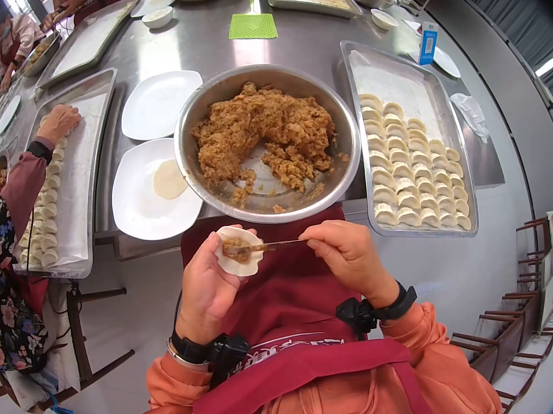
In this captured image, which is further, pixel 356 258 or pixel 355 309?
pixel 355 309

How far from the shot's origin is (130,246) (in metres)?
0.744

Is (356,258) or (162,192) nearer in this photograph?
(356,258)

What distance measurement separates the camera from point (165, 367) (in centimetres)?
21.4

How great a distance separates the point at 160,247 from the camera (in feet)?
2.580

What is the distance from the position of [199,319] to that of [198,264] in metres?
0.067

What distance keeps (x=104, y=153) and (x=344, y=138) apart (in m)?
0.493

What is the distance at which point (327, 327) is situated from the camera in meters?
0.368

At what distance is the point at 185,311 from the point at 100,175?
353 mm

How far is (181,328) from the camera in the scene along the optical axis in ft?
0.738

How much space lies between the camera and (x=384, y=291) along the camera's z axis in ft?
0.787

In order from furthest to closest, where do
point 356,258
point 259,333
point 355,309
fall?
point 259,333 > point 355,309 > point 356,258

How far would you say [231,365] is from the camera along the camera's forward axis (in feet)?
0.800

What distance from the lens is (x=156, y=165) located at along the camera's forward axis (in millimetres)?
359

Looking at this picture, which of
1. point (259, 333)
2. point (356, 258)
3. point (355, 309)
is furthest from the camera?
point (259, 333)

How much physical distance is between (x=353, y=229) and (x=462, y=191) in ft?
1.319

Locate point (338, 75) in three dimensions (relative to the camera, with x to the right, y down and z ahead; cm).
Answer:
(16.6, -34.5, 50.6)

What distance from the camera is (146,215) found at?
1.097 feet

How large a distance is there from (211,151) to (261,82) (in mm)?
170

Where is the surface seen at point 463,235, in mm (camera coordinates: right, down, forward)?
(407, 56, 362)

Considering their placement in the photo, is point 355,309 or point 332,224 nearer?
point 332,224

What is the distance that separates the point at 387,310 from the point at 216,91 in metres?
0.422

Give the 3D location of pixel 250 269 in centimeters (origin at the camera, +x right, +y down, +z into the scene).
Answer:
(-3.3, 8.1, 28.5)
